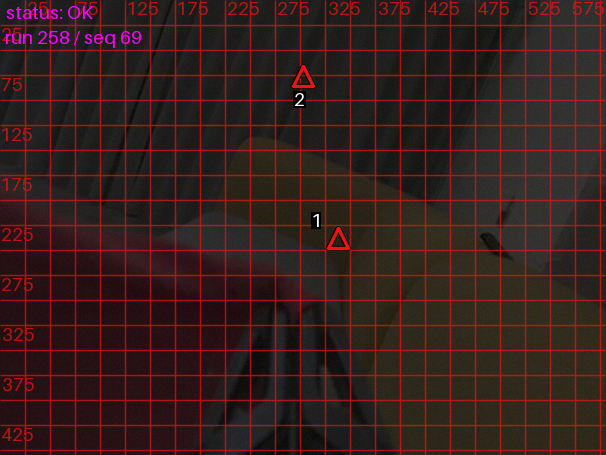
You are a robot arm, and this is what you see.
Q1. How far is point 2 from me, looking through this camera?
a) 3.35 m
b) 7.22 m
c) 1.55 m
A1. a)

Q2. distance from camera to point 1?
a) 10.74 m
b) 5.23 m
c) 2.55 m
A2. c)

